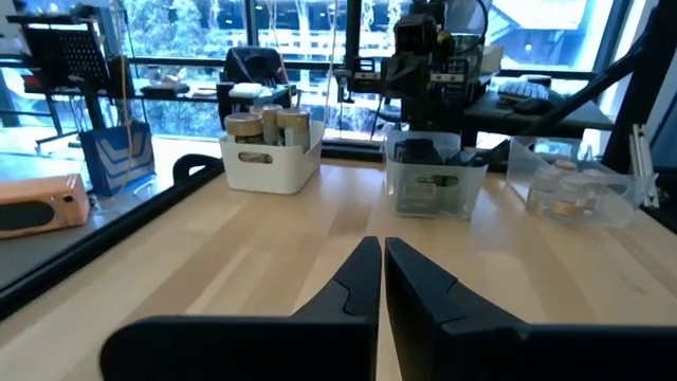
### Does the camera see the spot at pixel (144, 32) from a shorter distance than the spot at pixel (602, 139)? Answer yes or no.
no

### Does the camera see the spot at pixel (538, 210) from a shorter distance than the spot at pixel (105, 140)? Answer yes or no.
yes

### Does the camera see the spot at pixel (196, 123) from a shorter distance than the spot at pixel (324, 23)? Answer yes or no.
no

